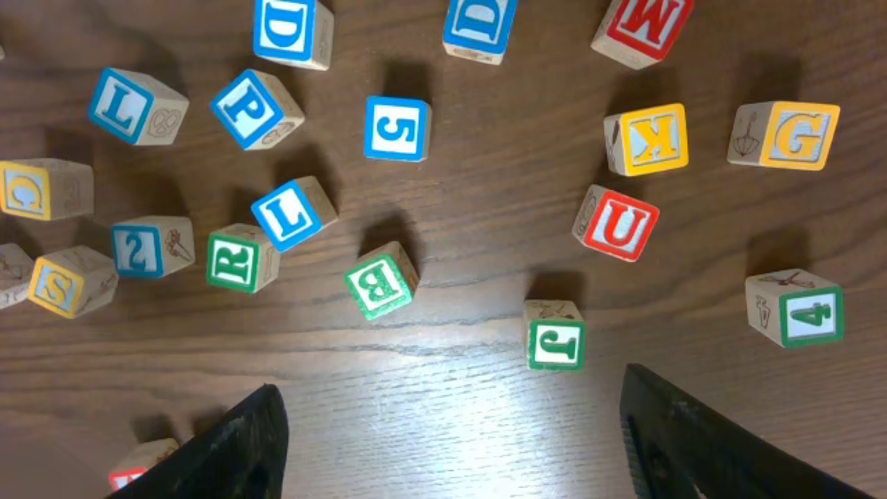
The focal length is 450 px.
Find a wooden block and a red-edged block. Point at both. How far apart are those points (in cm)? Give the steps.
Wooden block: pixel (793, 293), depth ≈ 22.8 cm
Red-edged block: pixel (617, 219), depth ≈ 22.6 cm
Offset across the image ≈ 9.9 cm
Depth offset = 22.8 - 22.6 = 0.2 cm
Distance = sqrt(offset across the image^2 + depth offset^2) = sqrt(9.9^2 + 0.2^2) = 9.9 cm
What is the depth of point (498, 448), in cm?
29.8
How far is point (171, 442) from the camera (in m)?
0.316
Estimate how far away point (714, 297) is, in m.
0.262
